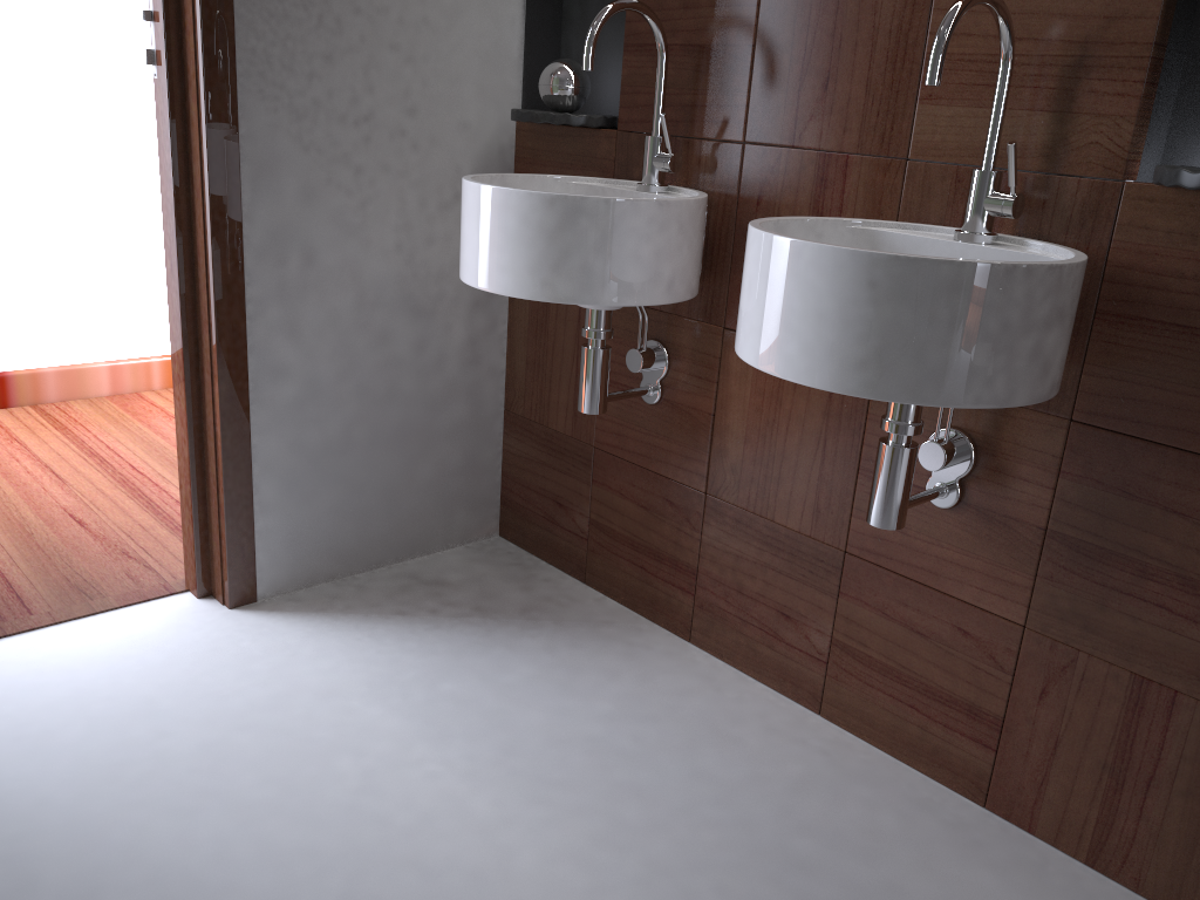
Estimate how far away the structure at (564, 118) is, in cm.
207.7
